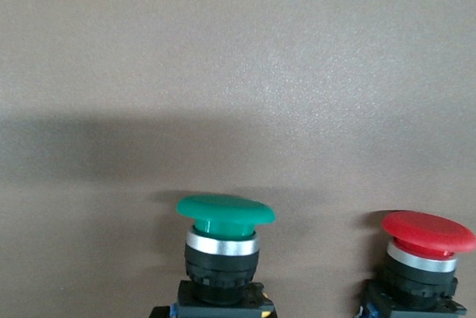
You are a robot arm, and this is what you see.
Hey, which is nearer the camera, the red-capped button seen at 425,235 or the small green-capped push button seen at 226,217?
the small green-capped push button
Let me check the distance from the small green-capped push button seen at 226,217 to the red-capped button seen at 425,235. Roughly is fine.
about 3 inches
